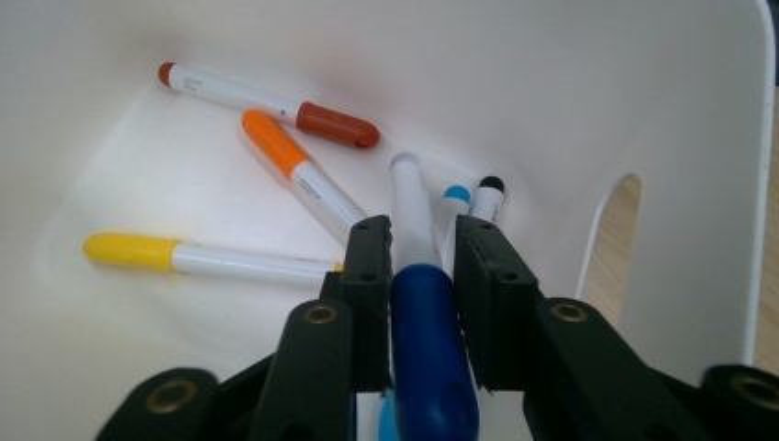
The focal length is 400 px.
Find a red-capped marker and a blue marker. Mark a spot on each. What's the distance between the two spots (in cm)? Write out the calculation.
Red-capped marker: pixel (320, 122), depth ≈ 22.4 cm
Blue marker: pixel (436, 410), depth ≈ 7.5 cm
Gap in the image plane ≈ 10.3 cm
Depth gap = 22.4 − 7.5 = 14.9 cm
Distance = √(gap in the image plane² + depth gap²) = √(10.3² + 14.9²) = 18.1 cm
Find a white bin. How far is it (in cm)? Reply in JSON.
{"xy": [566, 94], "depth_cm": 16.2}
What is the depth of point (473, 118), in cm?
20.8
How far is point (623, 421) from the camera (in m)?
0.048
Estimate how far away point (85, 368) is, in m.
0.197
